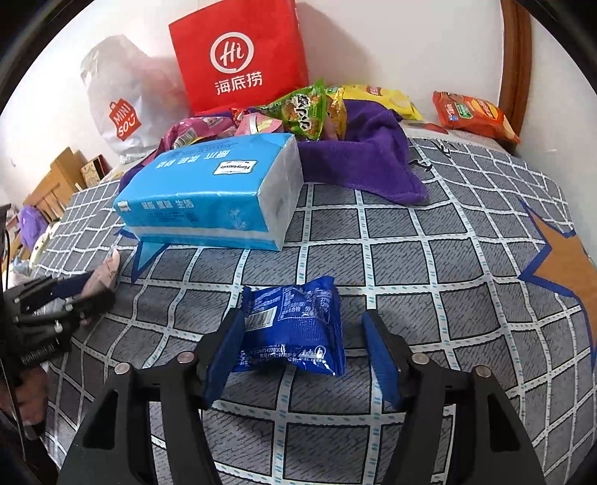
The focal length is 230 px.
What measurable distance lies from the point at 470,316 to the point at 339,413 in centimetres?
9.3

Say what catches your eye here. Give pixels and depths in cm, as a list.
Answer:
- blue snack packet (291,317): 10.4 cm
- orange chip bag (474,111): 28.8 cm

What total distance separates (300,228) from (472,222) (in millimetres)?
145

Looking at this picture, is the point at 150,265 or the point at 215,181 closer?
the point at 215,181

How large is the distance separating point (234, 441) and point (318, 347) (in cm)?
6.6

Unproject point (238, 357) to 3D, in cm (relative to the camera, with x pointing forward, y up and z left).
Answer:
(10.2, -5.1, 3.2)

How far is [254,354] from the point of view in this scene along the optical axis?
99mm

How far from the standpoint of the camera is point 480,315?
105 mm

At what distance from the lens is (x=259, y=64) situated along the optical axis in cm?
28.5

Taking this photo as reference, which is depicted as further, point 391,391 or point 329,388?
point 329,388

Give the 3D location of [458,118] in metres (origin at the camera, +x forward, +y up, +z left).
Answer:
(0.297, 0.252, -0.287)

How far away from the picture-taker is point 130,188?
0.16m

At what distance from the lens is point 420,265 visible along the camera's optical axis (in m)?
0.14

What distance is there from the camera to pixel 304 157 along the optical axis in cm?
19.4

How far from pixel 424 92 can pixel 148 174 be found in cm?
52.7

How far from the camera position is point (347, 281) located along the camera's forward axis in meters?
0.14

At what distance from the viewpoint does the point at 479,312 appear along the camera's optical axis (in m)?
0.11

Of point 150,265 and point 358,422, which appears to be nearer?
point 358,422
